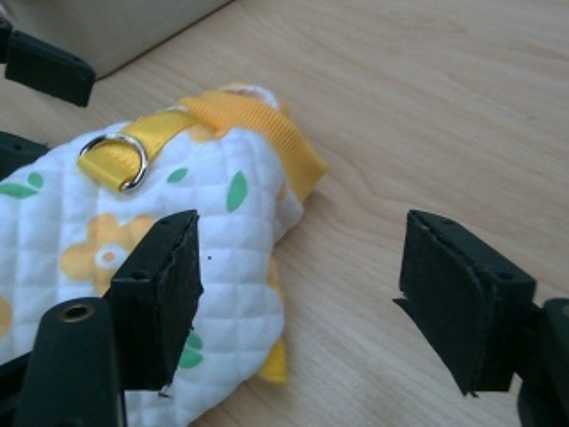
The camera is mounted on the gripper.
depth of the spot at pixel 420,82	25.1 cm.
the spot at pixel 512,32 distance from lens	27.0 cm.
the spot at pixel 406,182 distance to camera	20.5 cm.
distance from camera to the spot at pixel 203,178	13.0 cm.
